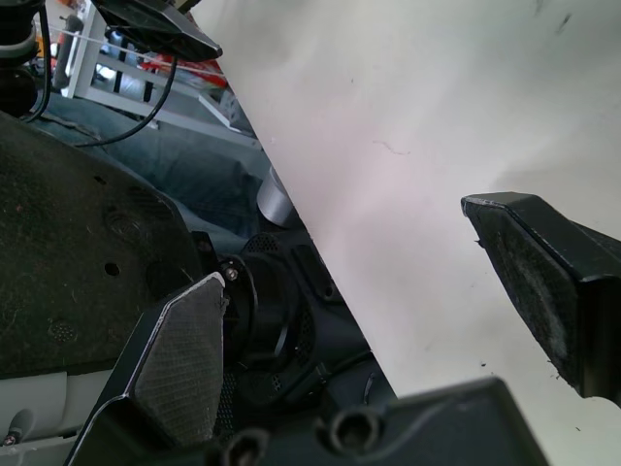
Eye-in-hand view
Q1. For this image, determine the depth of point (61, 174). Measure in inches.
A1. About 6.5 in.

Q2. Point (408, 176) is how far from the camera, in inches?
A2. I'd estimate 6.2 in.

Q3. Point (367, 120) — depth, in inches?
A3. 7.0 in, roughly.

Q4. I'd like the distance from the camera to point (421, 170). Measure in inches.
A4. Depth: 6.0 in.

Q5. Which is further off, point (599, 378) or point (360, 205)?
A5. It's point (360, 205).

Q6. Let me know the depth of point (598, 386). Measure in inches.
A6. The depth is 2.5 in.

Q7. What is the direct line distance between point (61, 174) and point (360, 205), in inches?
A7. I'd say 5.2 in.

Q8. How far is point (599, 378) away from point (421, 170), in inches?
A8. About 4.0 in, straight-line.

